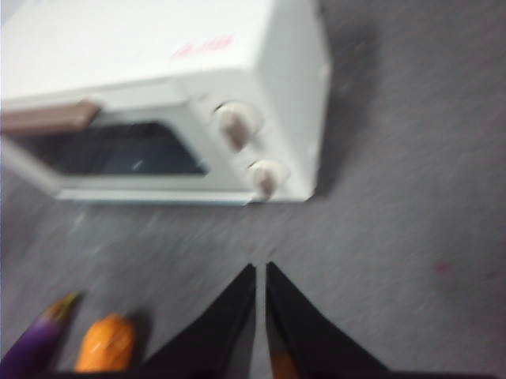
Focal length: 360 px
Q: How far is the eggplant near (28, 357) displaced sideways from the gripper fingers?
A: 0.241 m to the left
Q: What forward advance puts the fingertips level with the eggplant near (28, 357)?
A: roughly 0.178 m
